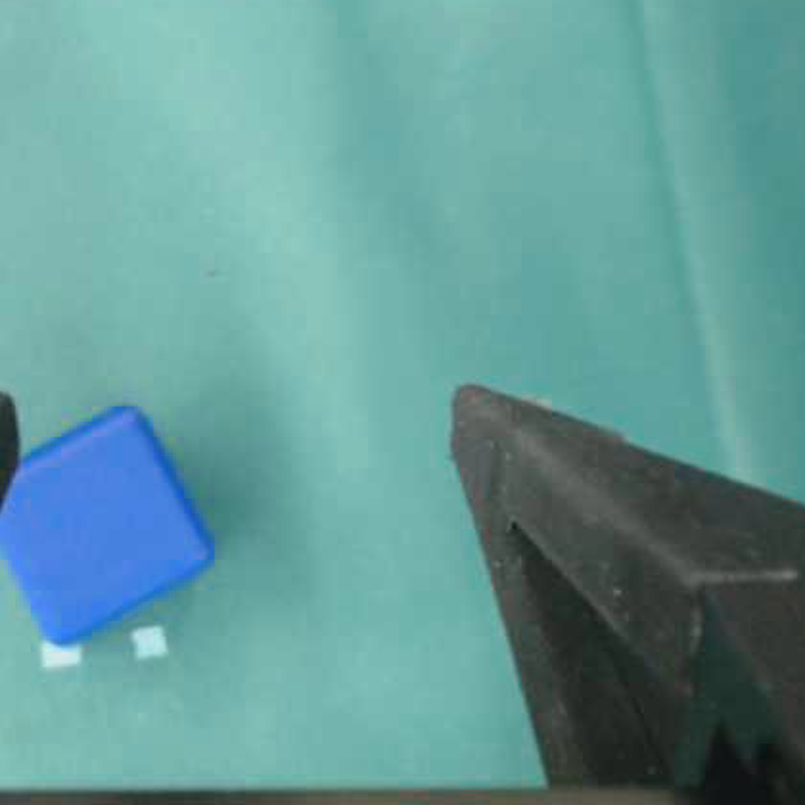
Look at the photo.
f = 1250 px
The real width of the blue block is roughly 4.0 cm.
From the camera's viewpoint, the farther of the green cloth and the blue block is the green cloth.
